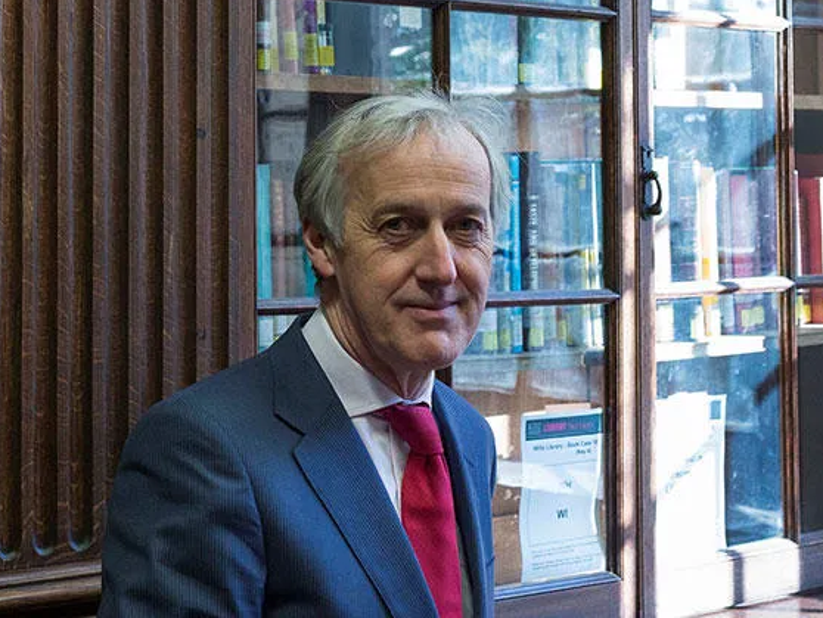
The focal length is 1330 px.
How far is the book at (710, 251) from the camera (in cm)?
279.5
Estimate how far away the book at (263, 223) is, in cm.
224.6
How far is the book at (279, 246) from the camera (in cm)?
226.0
